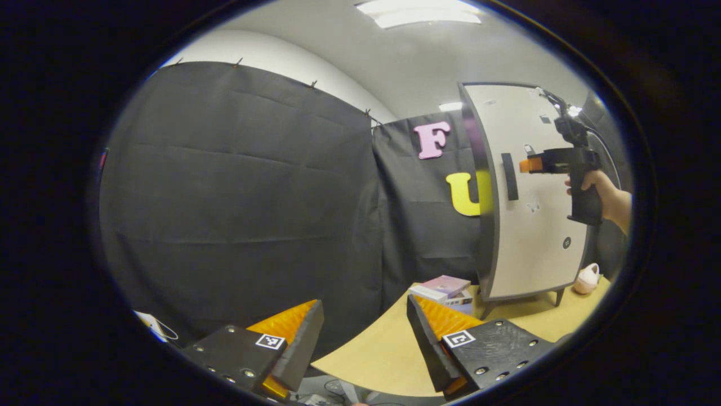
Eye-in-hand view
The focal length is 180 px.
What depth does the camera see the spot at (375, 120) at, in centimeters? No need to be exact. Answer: 159
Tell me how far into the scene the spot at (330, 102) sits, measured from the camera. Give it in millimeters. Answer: 1121
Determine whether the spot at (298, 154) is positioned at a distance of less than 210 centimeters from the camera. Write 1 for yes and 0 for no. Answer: 1
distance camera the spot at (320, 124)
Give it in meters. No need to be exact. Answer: 1.02
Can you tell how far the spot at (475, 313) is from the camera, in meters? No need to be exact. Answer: 0.47
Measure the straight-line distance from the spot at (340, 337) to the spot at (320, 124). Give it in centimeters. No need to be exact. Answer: 155
